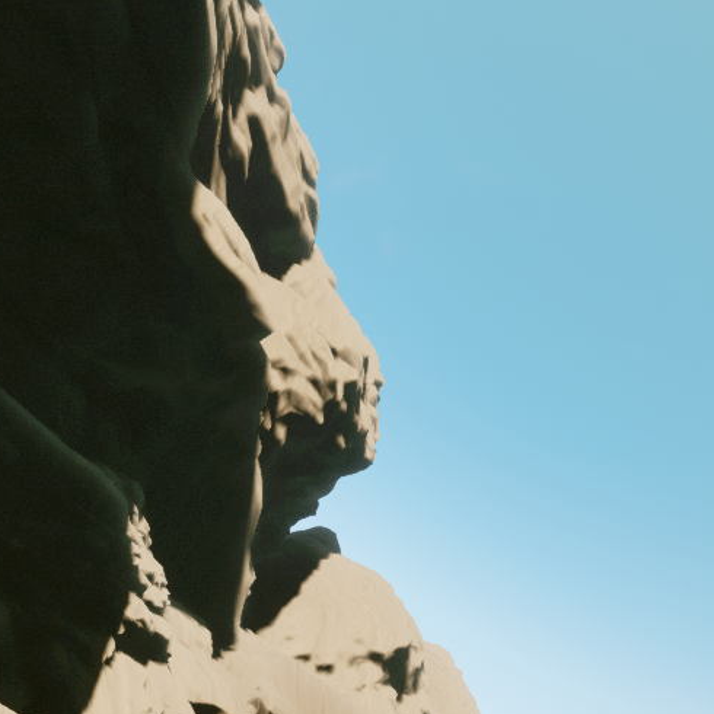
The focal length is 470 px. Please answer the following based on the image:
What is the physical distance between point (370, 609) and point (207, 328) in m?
28.4

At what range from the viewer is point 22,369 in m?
16.1

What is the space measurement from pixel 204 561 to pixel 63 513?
1421 cm

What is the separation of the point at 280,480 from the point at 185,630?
20258 millimetres

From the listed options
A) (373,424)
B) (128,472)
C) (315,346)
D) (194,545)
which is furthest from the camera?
(373,424)

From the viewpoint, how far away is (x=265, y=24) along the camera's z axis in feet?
182

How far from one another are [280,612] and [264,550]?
923 cm

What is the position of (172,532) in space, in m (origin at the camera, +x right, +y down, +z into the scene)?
(-9.99, 9.61, 24.95)

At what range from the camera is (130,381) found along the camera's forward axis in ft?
76.6

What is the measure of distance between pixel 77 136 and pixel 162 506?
17.2m

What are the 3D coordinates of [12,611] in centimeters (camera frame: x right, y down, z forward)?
(-871, 647, 1163)

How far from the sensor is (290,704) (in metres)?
22.0

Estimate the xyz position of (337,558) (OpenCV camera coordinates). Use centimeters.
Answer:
(-191, 1938, 4308)

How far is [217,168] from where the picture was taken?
36.3 meters

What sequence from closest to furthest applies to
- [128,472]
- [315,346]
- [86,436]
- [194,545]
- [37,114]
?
[37,114]
[86,436]
[128,472]
[194,545]
[315,346]

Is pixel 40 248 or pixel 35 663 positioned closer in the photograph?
pixel 35 663

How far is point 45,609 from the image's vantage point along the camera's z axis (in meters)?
12.5

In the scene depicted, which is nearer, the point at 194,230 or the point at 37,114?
the point at 37,114

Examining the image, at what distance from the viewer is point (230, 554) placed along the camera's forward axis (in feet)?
93.2

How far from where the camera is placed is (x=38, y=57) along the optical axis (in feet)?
49.3

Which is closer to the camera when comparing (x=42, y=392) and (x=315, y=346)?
(x=42, y=392)

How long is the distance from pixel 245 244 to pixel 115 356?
8.71 m

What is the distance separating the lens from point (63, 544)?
13.5 metres
